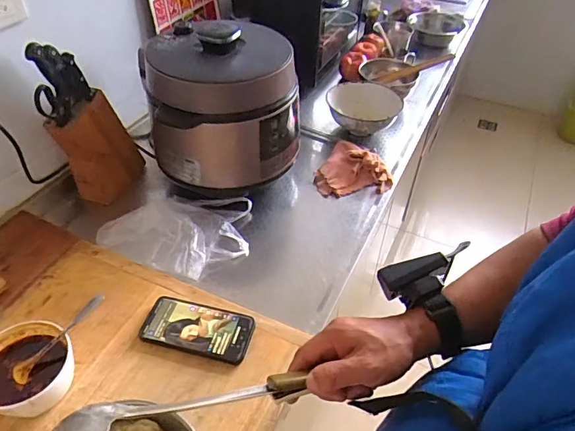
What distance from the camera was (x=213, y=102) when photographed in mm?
753

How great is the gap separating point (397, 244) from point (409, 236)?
119mm

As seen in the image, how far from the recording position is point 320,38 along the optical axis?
1347 mm

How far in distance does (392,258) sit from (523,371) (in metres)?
1.649

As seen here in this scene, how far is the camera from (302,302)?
0.740 m

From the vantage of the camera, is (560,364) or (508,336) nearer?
(560,364)

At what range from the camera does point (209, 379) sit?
593 mm

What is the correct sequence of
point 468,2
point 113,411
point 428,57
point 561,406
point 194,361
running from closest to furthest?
point 561,406 → point 113,411 → point 194,361 → point 428,57 → point 468,2

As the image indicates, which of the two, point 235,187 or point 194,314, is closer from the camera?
point 194,314

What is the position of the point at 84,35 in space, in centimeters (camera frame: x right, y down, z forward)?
(-48.7, -43.1, 106.1)

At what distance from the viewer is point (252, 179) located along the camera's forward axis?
0.843 meters

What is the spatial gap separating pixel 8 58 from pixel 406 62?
973 mm

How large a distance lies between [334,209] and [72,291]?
50.0 centimetres

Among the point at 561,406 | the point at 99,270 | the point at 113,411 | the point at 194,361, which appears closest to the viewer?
the point at 561,406

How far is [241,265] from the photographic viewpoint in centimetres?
79.5

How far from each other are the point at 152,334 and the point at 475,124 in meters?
2.416

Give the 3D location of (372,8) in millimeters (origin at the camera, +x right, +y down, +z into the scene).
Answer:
(286, -695, 1487)

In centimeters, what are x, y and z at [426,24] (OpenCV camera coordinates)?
(47.4, -64.8, 150.6)

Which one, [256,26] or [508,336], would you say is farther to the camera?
[256,26]

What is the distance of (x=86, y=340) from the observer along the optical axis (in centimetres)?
63.5

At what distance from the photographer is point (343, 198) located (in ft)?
3.043

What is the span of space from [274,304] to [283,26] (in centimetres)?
86.1

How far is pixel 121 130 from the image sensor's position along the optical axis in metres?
0.892
